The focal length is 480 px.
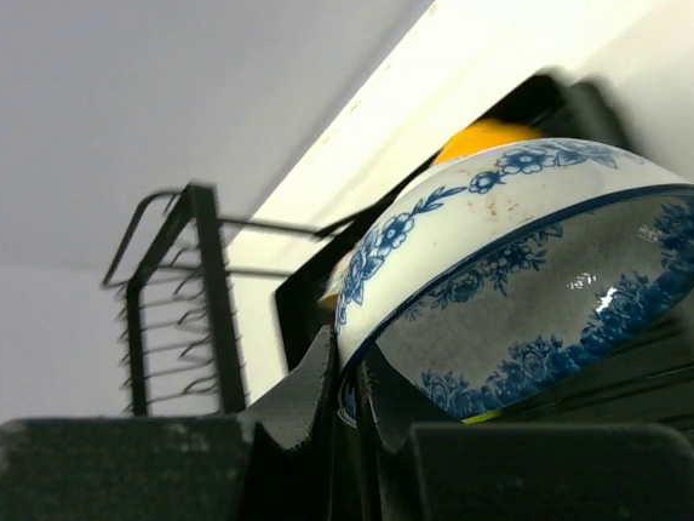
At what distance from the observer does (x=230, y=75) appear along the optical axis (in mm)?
588

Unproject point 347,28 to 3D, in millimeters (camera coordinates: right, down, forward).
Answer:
(0, -277, 571)

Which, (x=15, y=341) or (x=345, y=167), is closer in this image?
(x=345, y=167)

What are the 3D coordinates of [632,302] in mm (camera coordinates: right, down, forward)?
(96, 14, 157)

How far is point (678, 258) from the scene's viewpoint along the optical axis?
0.14m

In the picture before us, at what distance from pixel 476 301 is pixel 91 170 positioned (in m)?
0.65

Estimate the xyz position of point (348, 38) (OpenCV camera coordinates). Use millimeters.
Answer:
(2, -271, 584)

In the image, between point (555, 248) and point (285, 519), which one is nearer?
point (285, 519)

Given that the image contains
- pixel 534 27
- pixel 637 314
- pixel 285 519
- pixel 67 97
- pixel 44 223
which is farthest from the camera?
pixel 44 223

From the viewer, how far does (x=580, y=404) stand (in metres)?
0.36

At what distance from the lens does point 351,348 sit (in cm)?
11.2

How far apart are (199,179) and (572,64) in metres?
0.54

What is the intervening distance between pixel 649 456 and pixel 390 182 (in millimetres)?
557

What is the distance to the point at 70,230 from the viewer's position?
774 millimetres

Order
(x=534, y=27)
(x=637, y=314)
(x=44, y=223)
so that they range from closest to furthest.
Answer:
(x=637, y=314), (x=534, y=27), (x=44, y=223)

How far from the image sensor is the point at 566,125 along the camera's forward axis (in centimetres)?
36.3

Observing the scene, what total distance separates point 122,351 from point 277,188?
413 mm

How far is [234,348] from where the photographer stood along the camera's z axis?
305 millimetres

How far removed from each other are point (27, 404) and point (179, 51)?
1.924 ft

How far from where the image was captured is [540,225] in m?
0.09

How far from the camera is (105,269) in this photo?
907 mm

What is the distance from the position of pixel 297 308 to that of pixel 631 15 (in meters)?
0.45

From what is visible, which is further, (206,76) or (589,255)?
(206,76)
